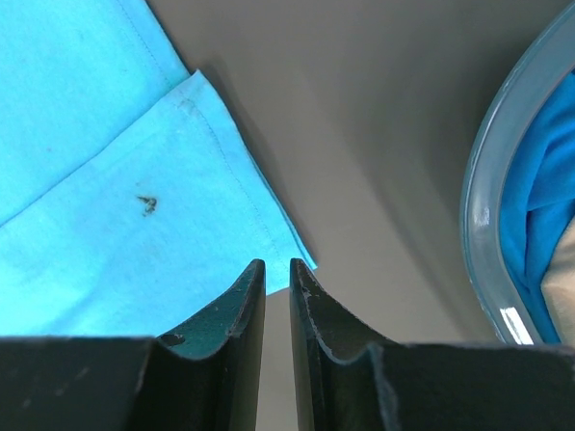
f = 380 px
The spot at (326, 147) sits 19 centimetres from the camera.
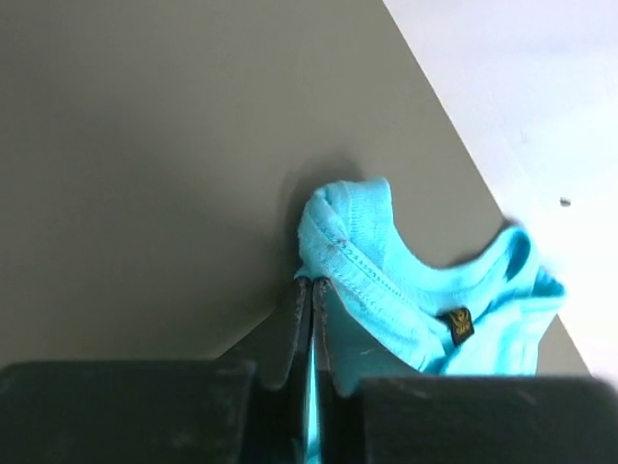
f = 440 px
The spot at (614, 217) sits 23 centimetres from the camera.
